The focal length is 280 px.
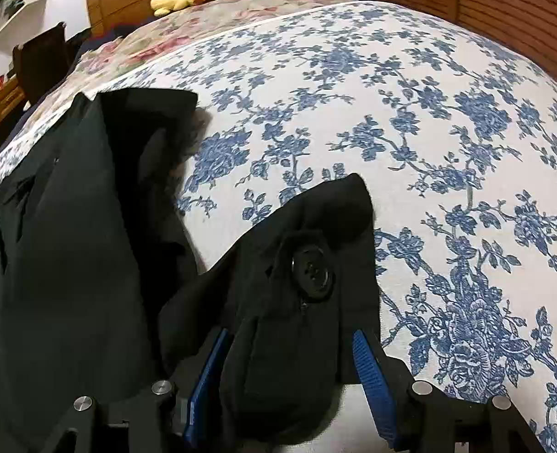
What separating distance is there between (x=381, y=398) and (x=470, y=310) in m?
0.075

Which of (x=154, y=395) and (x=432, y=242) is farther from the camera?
(x=432, y=242)

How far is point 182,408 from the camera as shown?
0.205 feet

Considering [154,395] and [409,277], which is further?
[409,277]

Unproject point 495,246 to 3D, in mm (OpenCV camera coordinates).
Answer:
(117, 7, 122)

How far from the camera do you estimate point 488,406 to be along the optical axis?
0.051 metres

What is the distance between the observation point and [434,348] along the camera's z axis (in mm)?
105

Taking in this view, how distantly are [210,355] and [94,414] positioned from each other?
4.6 centimetres

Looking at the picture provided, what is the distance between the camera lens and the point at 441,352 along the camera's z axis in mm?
103

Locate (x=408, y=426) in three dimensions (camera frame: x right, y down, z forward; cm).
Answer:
(3.3, 5.0, 5.4)

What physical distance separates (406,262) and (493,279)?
49 mm

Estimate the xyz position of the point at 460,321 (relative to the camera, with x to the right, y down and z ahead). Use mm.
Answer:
(85, 42, 108)

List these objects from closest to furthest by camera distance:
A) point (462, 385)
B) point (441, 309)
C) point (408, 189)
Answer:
point (462, 385) → point (441, 309) → point (408, 189)

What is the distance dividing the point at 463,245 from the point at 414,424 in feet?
0.348

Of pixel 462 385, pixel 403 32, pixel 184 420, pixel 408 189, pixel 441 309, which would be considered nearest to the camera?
pixel 184 420

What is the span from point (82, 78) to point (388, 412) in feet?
3.866

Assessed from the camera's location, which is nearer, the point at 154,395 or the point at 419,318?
the point at 154,395

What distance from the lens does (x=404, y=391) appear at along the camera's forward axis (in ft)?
0.216

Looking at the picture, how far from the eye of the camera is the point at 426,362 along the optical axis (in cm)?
10.2

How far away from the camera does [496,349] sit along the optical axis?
0.311 feet

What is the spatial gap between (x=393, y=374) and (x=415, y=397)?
0.044 feet

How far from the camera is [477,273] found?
0.387 feet

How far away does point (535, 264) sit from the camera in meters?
0.109
